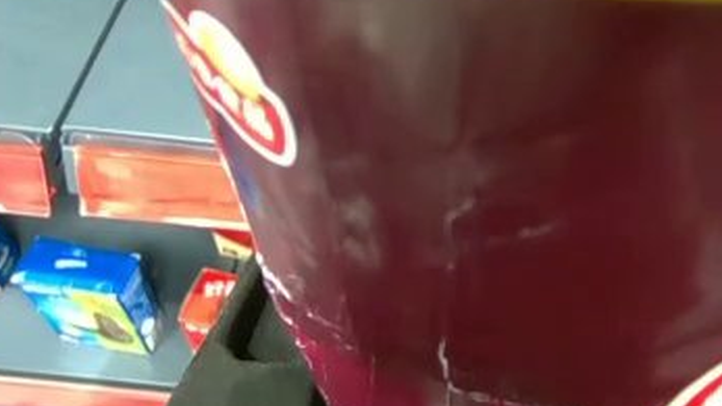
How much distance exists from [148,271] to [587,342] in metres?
0.696

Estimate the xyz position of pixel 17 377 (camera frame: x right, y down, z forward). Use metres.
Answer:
(-0.335, 0.172, 0.720)

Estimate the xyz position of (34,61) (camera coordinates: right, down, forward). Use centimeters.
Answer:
(-19.3, -8.5, 42.6)

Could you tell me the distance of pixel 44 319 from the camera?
74.5 centimetres

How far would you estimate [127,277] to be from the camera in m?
0.641

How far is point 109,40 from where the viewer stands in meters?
0.435

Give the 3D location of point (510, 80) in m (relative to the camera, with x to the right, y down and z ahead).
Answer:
(0.009, -0.007, 0.040)

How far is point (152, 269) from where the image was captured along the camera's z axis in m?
0.710

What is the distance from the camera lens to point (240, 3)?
4.4cm

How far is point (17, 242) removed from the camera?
76.4cm

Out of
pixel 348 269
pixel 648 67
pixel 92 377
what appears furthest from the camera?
pixel 92 377

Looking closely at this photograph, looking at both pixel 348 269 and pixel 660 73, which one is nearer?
pixel 660 73

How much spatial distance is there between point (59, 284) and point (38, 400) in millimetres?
172

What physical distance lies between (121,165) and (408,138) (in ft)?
1.193

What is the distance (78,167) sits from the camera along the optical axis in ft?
1.274

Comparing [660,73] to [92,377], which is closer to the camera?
[660,73]

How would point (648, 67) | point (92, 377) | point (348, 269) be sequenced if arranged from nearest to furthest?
point (648, 67)
point (348, 269)
point (92, 377)

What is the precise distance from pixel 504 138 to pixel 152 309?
69.8 cm

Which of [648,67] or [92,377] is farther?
[92,377]

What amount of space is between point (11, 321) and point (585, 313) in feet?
2.612

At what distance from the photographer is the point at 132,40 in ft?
1.429

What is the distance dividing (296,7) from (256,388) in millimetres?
53

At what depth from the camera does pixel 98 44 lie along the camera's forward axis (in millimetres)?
436
